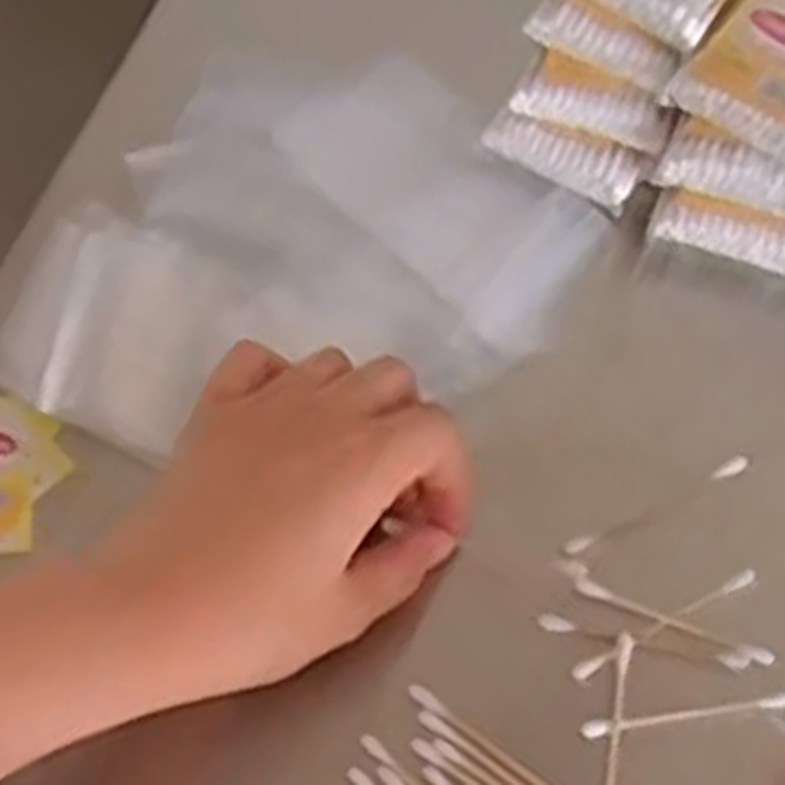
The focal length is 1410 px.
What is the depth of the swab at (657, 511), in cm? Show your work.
Edge pixels: (560, 559), (750, 460)
Actual span ≈ 7.6 cm
Span in pixels = √((750 − 560)² + (559 − 460)²) = 214 px
Distance = focal length × actual span ÷ span in pixels = 1410 × 7.6 ÷ 214 = 50.1 cm
